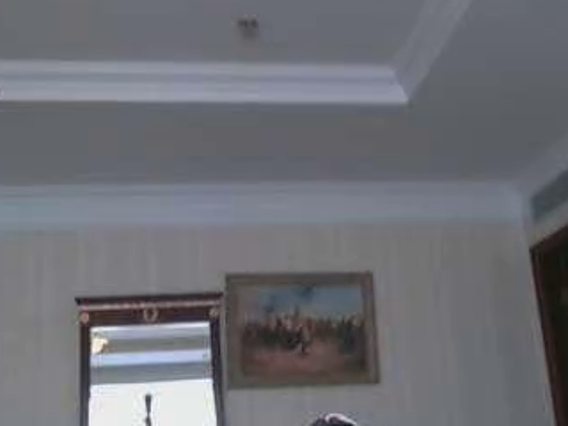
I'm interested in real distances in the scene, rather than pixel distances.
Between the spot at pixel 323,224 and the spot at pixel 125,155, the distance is 116.7 cm.
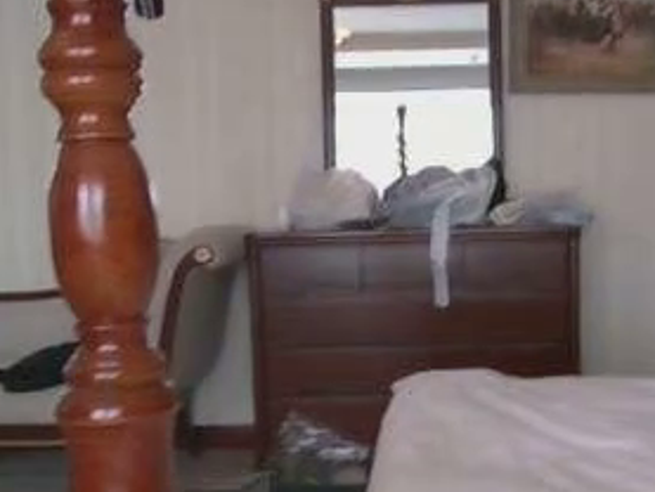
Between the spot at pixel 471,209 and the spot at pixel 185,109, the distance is 125.2 cm.
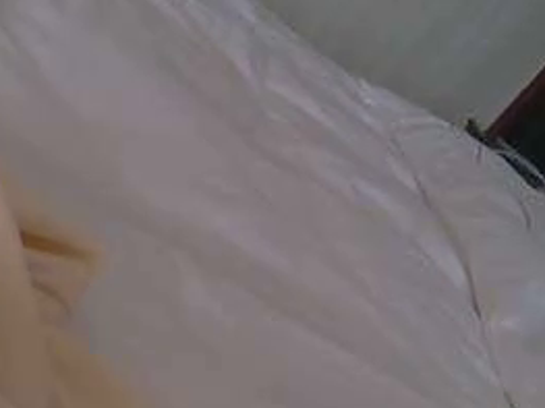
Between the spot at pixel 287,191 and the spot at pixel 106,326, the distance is 35.6 cm.
